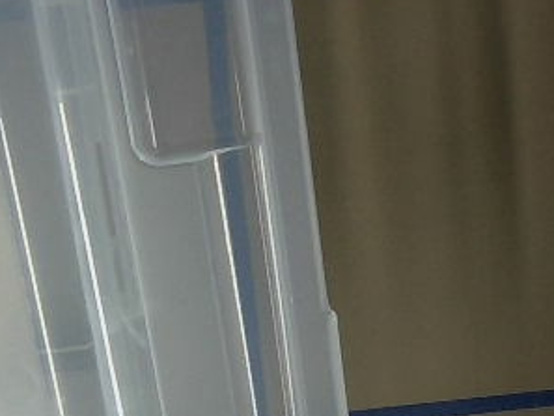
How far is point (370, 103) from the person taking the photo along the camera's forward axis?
453 millimetres

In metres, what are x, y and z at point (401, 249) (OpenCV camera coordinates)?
(0.067, 0.022, 0.469)

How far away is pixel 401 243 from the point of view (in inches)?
18.43

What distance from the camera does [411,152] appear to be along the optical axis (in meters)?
0.459

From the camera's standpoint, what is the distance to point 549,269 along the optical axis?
0.475 m

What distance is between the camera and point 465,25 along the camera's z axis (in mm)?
447

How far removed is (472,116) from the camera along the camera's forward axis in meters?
0.457

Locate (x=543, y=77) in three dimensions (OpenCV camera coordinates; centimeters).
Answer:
(13.8, -6.7, 45.4)

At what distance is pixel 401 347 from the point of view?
0.480m

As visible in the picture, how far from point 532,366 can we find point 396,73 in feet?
0.596

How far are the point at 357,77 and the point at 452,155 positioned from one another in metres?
0.066

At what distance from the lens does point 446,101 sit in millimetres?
455

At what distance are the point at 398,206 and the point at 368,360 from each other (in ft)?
0.292

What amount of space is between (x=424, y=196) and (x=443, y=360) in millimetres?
95

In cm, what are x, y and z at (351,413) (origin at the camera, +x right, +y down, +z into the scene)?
(4.2, 11.6, 48.8)

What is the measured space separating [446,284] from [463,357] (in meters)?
0.044

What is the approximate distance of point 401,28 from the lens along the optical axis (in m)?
0.446

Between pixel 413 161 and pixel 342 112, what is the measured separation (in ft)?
0.150
